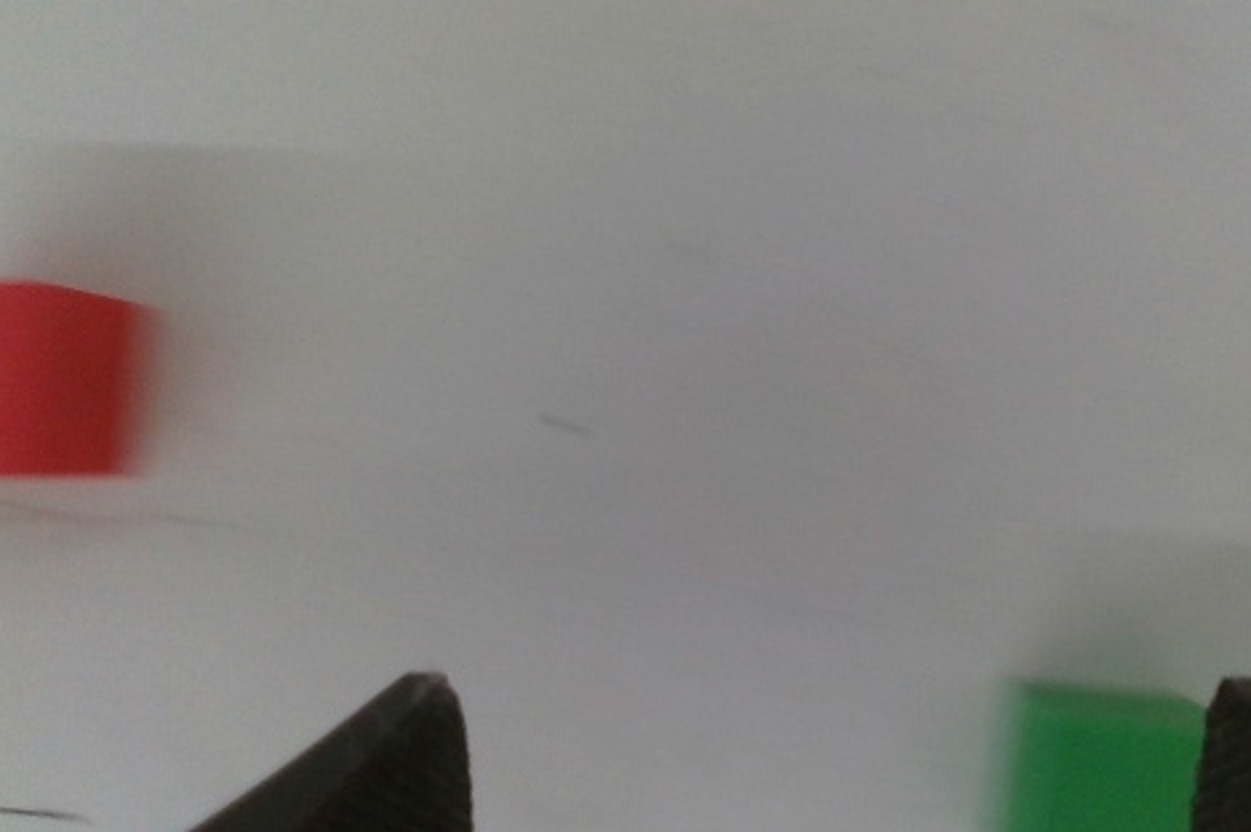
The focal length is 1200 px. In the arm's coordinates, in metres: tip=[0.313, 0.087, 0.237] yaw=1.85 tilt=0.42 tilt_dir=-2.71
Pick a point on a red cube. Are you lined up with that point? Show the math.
Red cube: at (28, 348)
Where the gripper would land: (841, 598)
Offset right in the picture ≈ -0.210 m
Offset up in the picture ≈ 0.064 m
Picture right, in the arm's axes = (cos(yaw), sin(yaw)) = (cos(1.85), sin(1.85)) = (-0.276, 0.961)
Picture up, in the arm's axes = (-sin(yaw), cos(yaw)) = (-0.961, -0.276)
Move = offset right * picture right + offset up * picture up = -0.210 * (-0.276, 0.961) + 0.064 * (-0.961, -0.276) = (-0.004, -0.219) m
Target = tip + move = (0.313, 0.087) + (-0.004, -0.219) = (0.309, -0.132) m
Length of the move = sqrt((-0.004)^2 + (-0.219)^2) = 0.219 m
Lined up (within 0.02 m)? 0.219 >= 0.02, so no
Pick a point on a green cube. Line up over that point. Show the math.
Green cube: at (1105, 745)
Where the gripper would land: (841, 598)
Offset right in the picture ≈ 0.063 m
Offset up in the picture ≈ -0.031 m
Picture right, in the arm's axes = (cos(yaw), sin(yaw)) = (cos(1.85), sin(1.85)) = (-0.276, 0.961)
Picture up, in the arm's axes = (-sin(yaw), cos(yaw)) = (-0.961, -0.276)
Move = offset right * picture right + offset up * picture up = 0.063 * (-0.276, 0.961) + (-0.031) * (-0.961, -0.276) = (0.012, 0.069) m
Target = tip + move = (0.313, 0.087) + (0.012, 0.069) = (0.325, 0.156) m
Length of the move = sqrt(0.012^2 + 0.069^2) = 0.070 m
Lined up to begin with (within 0.02 m)? 0.070 >= 0.02, so no
